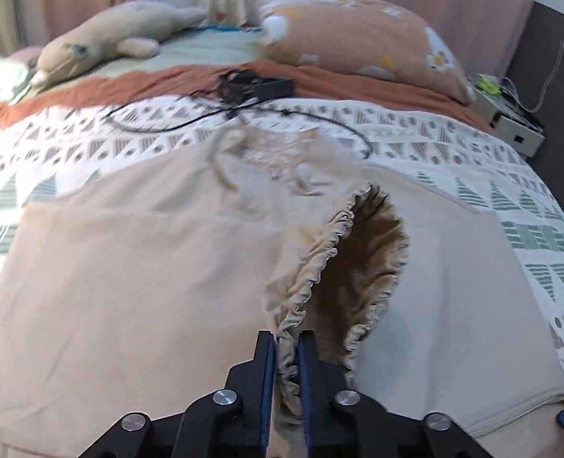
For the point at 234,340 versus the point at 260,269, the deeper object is the point at 260,269.
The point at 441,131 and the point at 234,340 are 550 mm apart.
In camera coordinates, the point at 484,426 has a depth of 177 mm.
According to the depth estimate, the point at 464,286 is 288 mm from the camera.
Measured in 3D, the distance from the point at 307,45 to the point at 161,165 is 542 mm.
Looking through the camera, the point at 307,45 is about 657 mm away.
